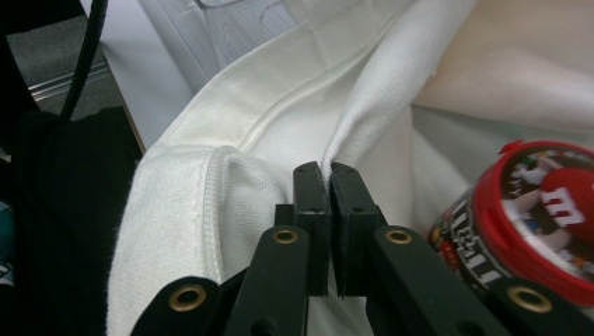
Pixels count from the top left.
the surface at 563,111 to the candy tub @ 533,210 depth separation: 2.2 inches.
the surface at 541,226 depth estimate: 4.3 inches.
closer to viewer the surface at 195,65 vs the surface at 425,221: The surface at 425,221.
the surface at 329,165 depth value: 4.5 inches.
distance from the surface at 195,65 to the candy tub @ 533,210: 10.0 inches.
farther from viewpoint the surface at 516,192 vs the surface at 173,289: The surface at 516,192.
